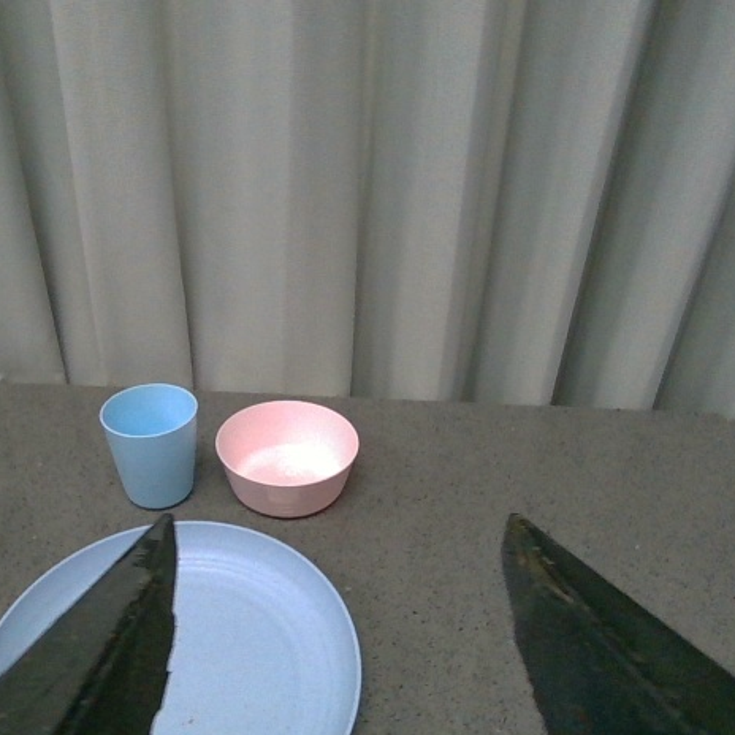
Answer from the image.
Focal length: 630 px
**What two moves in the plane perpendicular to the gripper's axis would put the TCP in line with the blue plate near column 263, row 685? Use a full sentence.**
It's 16 mm to the left and 277 mm down in the gripper's frame.

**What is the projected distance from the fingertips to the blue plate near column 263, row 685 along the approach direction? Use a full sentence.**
The approach-axis offset between the TCP and the blue plate near column 263, row 685 is 164 mm.

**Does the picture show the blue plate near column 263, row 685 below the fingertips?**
Yes.

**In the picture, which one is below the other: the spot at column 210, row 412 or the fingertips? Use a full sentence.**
In the picture, the fingertips are below the spot at column 210, row 412.

